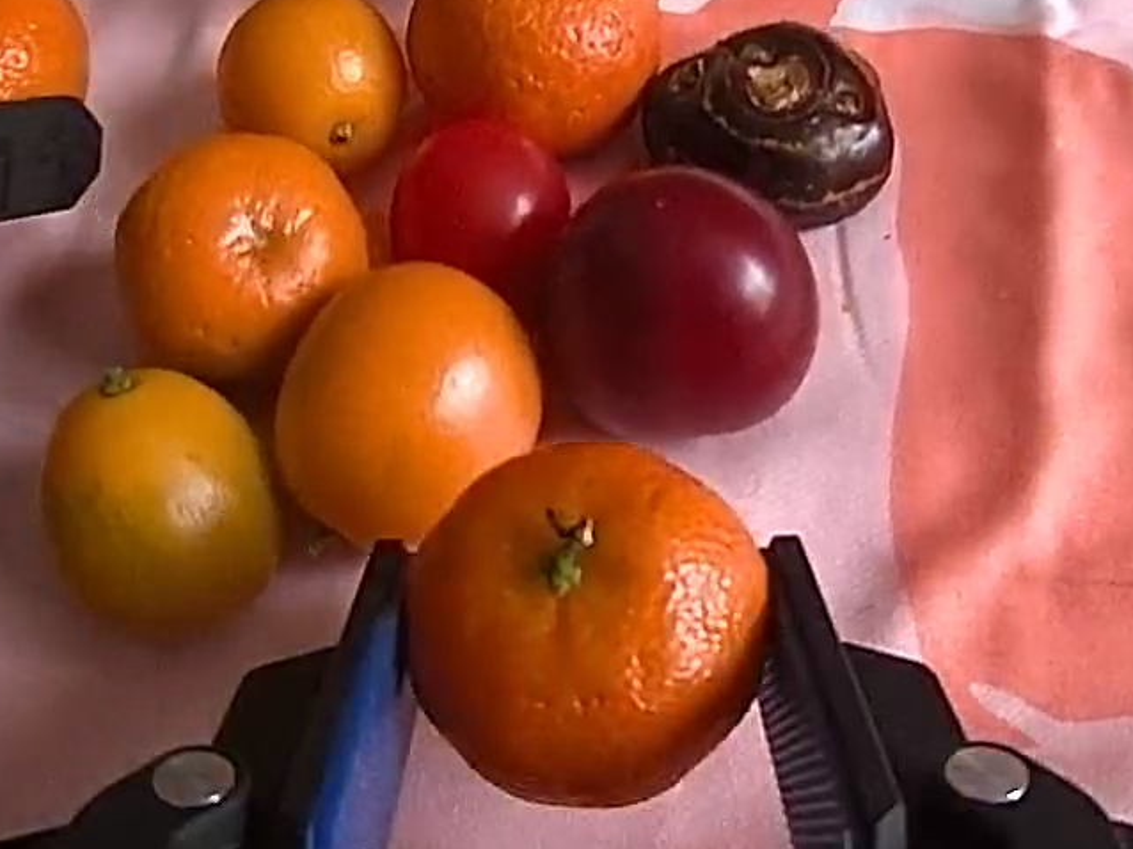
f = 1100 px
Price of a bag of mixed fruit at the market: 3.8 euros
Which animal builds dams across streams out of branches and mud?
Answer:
The beaver
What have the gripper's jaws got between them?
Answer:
The gripper has an orange citrus fruit with a small green stem between its jaws.
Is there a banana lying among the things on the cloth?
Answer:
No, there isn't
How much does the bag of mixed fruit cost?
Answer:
3.8 euros
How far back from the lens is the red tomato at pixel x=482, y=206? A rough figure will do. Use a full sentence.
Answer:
The estimated depth of the red tomato at pixel x=482, y=206 from the camera is 6 inches.
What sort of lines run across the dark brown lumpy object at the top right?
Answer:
Thin, pale tan lines
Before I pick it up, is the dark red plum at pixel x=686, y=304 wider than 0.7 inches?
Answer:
Yes
